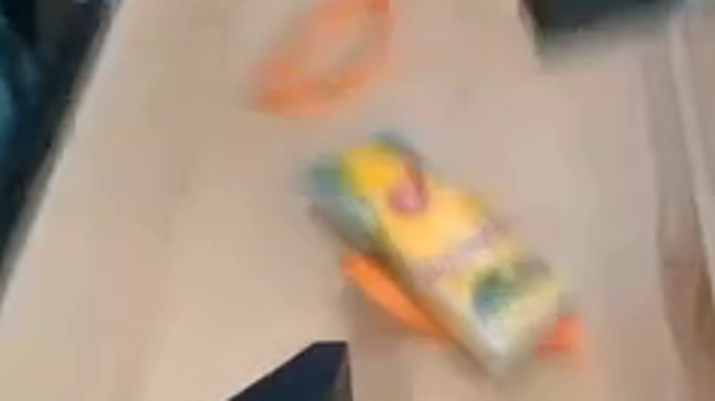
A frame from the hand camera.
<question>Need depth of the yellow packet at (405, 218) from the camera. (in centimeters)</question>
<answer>That's 31.2 centimeters.</answer>
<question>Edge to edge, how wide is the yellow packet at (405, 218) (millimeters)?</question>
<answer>I'd say 37 millimeters.</answer>
